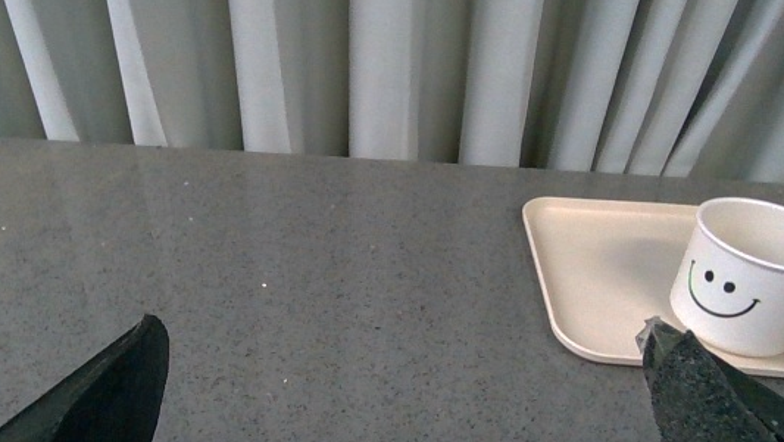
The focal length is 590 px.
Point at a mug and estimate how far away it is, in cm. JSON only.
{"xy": [749, 282], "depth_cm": 38.7}
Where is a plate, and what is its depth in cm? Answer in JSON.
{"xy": [597, 271], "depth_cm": 51.0}
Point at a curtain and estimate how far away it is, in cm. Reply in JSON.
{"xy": [362, 2], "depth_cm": 59.4}
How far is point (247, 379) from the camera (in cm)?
40.0
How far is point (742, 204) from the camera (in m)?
0.439
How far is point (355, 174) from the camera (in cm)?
67.1
